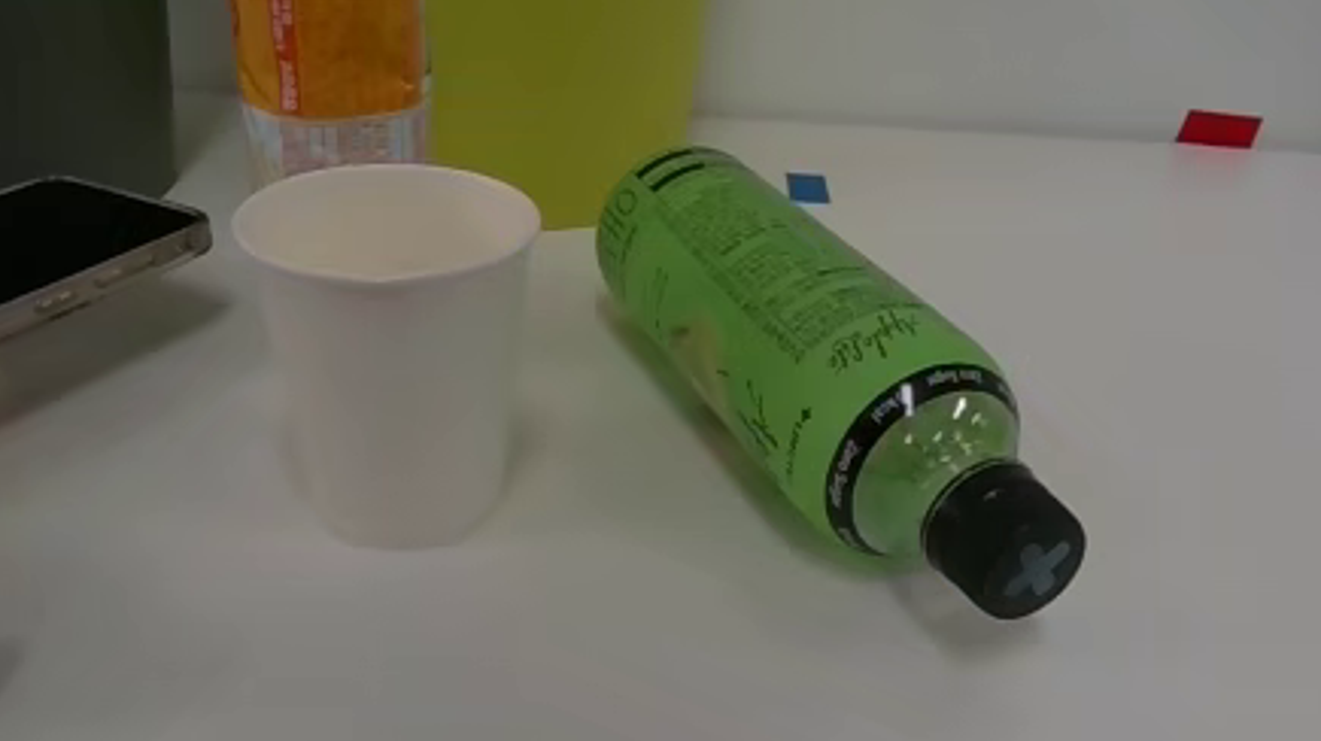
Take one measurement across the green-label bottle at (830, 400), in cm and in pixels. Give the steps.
Actual size ≈ 6.2 cm
Edges: (766, 481), (914, 296)
Size in pixels = √((914 - 766)² + (481 - 296)²) = 237 px
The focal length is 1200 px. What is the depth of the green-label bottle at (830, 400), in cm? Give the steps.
Distance = focal length × actual size / size in pixels = 1200 × 6.2 / 237 = 31.4 cm
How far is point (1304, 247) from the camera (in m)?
0.541
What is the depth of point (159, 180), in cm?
50.0
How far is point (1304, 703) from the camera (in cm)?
28.5
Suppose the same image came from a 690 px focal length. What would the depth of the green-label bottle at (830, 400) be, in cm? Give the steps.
Distance = focal length × actual size / size in pixels = 690 × 6.2 / 237 = 18.1 cm
